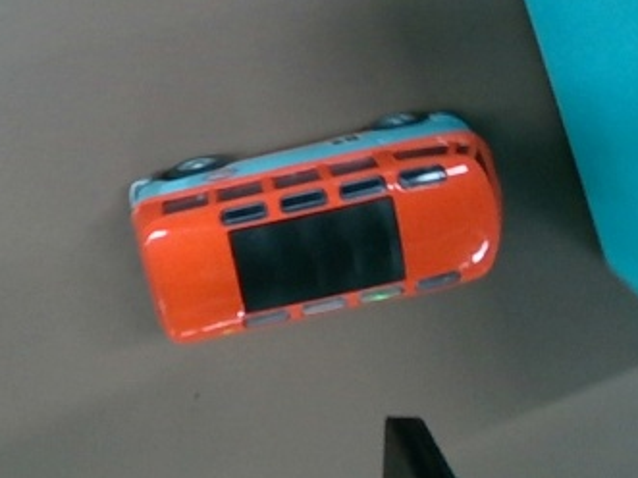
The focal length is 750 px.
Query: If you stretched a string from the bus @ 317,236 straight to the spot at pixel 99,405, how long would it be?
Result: Estimated: 12.6 centimetres.
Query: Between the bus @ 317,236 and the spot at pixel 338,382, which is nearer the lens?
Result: It looks like the bus @ 317,236 is nearer.
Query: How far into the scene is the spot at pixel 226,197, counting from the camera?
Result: Depth: 22.9 centimetres.
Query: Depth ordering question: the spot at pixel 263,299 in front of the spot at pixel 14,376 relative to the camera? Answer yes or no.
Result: yes
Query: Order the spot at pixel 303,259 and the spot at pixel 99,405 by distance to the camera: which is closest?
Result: I'd say the spot at pixel 303,259.
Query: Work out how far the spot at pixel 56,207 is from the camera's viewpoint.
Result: Around 26.4 centimetres.
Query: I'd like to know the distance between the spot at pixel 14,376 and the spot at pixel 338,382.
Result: About 12.7 centimetres, straight-line.
